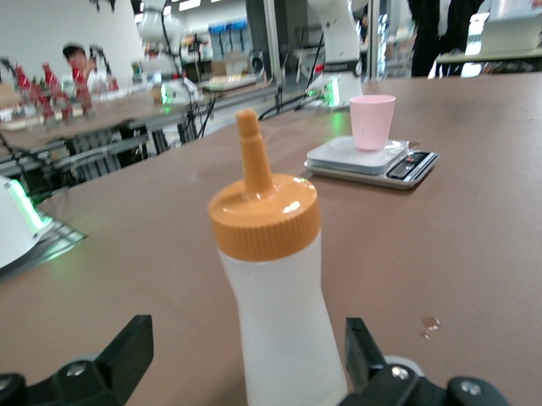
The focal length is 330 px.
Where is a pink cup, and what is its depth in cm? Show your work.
Position in the image: (371, 110)
Edge pixels: (351, 122), (390, 122)
Apparent span = 390 - 351 = 39 px
Real span ≈ 6.4 cm
Distance from the camera = focal length × real span / apparent span = 330 × 6.4 / 39 = 54.2 cm
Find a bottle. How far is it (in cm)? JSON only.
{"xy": [264, 216], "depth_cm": 13.8}
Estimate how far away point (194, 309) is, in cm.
32.2
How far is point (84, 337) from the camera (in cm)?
30.3
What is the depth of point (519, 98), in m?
0.959
